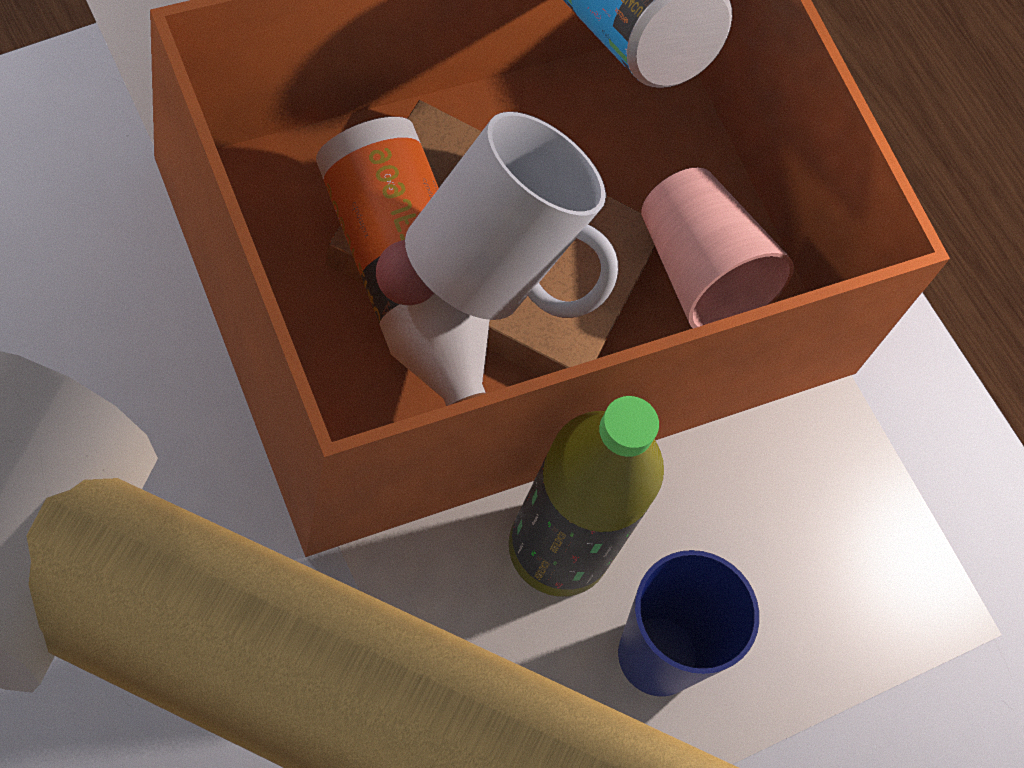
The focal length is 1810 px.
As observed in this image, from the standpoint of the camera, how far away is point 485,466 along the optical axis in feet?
3.625

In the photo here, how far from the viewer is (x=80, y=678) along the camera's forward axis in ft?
3.531

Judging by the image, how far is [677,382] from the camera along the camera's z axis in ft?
3.621

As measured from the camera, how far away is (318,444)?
3.218 ft

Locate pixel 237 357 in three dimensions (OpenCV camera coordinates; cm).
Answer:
(-17.3, -1.7, 114.7)

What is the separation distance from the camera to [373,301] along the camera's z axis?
114.2 cm

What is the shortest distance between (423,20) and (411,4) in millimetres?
25

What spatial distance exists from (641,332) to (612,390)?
0.551ft

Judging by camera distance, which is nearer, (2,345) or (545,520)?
(545,520)

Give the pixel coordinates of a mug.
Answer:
(508,226)

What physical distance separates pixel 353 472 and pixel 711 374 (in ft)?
0.787

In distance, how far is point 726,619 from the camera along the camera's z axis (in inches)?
43.13

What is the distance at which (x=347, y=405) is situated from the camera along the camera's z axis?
3.845ft

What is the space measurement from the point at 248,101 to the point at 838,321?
41.0 centimetres

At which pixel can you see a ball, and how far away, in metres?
[400,277], 1.083 metres

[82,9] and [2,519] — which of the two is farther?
[82,9]

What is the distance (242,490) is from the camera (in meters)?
1.140

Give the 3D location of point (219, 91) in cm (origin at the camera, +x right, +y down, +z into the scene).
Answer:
(-18.9, -18.9, 117.0)

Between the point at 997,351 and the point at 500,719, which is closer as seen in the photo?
the point at 500,719
